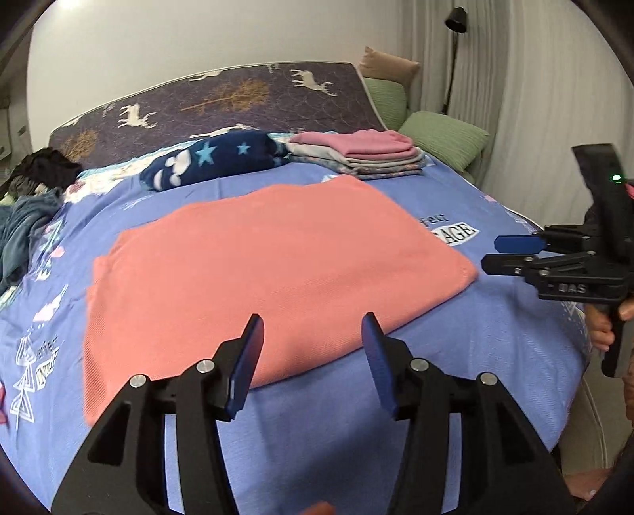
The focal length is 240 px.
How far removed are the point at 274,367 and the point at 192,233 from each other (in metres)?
0.205

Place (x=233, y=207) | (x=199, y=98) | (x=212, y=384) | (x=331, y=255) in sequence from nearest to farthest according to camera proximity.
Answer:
(x=212, y=384) → (x=331, y=255) → (x=233, y=207) → (x=199, y=98)

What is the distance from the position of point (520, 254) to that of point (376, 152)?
13.44 inches

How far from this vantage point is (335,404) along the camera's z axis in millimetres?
132

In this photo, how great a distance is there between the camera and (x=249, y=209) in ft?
1.036

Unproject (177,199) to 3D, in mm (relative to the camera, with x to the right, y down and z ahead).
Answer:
(-238, -103, 370)

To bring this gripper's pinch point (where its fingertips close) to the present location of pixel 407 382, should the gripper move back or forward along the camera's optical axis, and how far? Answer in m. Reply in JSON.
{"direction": "back", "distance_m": 0.059}

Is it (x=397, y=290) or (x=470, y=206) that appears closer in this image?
(x=397, y=290)

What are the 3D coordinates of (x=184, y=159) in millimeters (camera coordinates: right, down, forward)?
(-298, -227, 473)

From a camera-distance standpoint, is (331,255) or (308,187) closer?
(331,255)

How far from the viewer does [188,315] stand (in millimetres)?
180

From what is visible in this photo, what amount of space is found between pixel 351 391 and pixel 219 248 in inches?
7.67

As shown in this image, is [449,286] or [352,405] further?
[449,286]

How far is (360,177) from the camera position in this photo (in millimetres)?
413

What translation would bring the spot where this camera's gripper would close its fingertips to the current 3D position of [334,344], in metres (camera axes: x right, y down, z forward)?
(0.014, 0.026, 0.035)

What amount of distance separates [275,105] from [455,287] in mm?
1184

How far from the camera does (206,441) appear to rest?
0.144ft

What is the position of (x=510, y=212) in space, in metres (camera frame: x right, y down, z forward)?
(0.557, -0.131, 0.522)

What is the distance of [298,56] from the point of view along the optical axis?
1.068m

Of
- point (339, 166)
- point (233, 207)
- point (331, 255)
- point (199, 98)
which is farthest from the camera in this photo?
point (199, 98)

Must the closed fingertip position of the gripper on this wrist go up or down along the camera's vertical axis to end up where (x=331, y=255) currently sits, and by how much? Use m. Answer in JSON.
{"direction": "up", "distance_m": 0.038}

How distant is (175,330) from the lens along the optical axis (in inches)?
6.57

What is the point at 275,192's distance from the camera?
1.148ft

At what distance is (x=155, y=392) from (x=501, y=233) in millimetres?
435

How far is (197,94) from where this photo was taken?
927mm

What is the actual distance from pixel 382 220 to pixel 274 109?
3.427 ft

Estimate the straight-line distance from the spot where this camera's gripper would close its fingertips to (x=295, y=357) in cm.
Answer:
4.4
